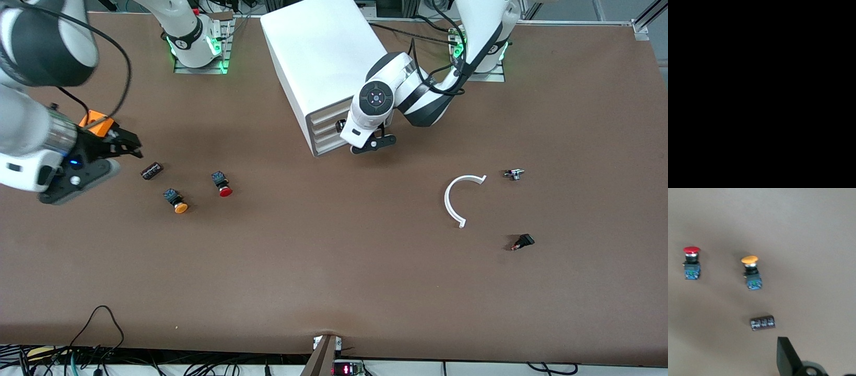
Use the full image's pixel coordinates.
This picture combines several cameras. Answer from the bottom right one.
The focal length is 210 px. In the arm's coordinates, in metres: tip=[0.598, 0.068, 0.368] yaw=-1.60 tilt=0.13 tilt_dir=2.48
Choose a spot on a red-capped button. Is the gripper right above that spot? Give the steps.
Red-capped button: pixel (691, 263)
Spot straight below the gripper: (737, 258)
Error right in the image ≈ -0.111 m
Error up in the image ≈ -0.008 m
Image right, in the arm's axes = (cos(yaw), sin(yaw)) = (cos(-1.60), sin(-1.60)) = (-0.029, -1.000)
Image up, in the arm's axes = (-sin(yaw), cos(yaw)) = (1.000, -0.029)
Move = error right × image right + error up × image up = -0.111 × (-0.029, -1.000) + (-0.008) × (1.000, -0.029) = (-0.005, 0.111) m
New position = tip + move = (0.598, 0.068) + (-0.005, 0.111) = (0.593, 0.179) m
Distance to move = √((-0.005)² + 0.111²) = 0.111 m
Lined up (within 0.02 m)? 0.111 ≥ 0.02, so no
